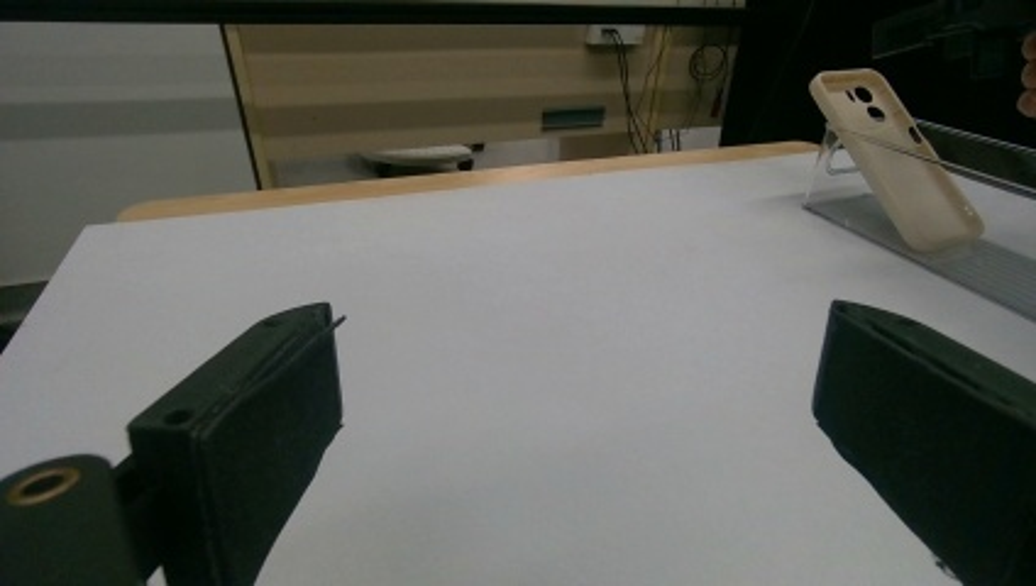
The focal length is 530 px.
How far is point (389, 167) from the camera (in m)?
2.04
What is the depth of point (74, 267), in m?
0.33
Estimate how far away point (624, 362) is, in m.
0.28
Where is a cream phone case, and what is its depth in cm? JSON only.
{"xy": [937, 220], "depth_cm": 39.8}
